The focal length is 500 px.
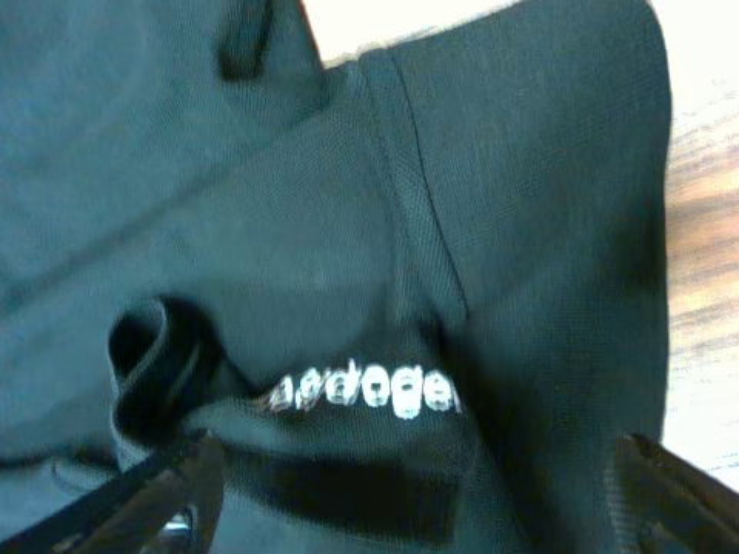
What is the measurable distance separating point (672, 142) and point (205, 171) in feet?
0.460

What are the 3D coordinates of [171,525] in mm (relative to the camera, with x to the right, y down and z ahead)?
(-30, 39, 80)

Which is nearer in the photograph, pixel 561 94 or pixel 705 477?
pixel 705 477

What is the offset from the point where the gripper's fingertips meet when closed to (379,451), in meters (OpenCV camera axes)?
(-0.006, 0.005, 0.019)

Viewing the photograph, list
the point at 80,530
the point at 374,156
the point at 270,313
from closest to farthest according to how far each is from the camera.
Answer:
the point at 80,530, the point at 374,156, the point at 270,313

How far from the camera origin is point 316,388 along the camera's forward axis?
12.7cm

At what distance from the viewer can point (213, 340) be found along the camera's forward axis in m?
0.180

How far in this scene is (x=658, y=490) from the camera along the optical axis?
2.84 inches

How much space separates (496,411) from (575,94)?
0.090 metres

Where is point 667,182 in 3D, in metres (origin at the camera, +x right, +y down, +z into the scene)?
(0.076, -0.024, 0.120)

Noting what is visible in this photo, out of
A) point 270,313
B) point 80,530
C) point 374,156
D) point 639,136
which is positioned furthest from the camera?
point 270,313

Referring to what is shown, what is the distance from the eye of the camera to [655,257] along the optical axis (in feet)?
0.403

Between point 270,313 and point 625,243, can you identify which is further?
point 270,313

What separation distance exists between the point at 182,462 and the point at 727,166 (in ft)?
0.440

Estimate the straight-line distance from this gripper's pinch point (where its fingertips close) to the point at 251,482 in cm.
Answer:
4.6

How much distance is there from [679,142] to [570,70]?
33 millimetres

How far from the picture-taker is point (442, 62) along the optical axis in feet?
0.437

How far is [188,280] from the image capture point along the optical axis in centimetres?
17.9

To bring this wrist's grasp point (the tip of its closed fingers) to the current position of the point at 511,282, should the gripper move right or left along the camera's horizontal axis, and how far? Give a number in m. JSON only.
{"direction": "right", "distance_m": 0.031}

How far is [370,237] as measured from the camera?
14.9 centimetres

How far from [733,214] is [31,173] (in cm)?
23.6

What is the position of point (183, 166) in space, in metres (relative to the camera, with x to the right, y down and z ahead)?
(-0.062, -0.037, 0.174)

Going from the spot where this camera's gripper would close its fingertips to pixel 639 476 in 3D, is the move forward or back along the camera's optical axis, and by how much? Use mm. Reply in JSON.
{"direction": "back", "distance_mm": 17}

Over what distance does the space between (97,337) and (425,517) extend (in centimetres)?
15.3

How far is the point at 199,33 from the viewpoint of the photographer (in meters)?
0.161

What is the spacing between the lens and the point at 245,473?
0.121 meters

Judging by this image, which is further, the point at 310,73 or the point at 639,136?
the point at 310,73
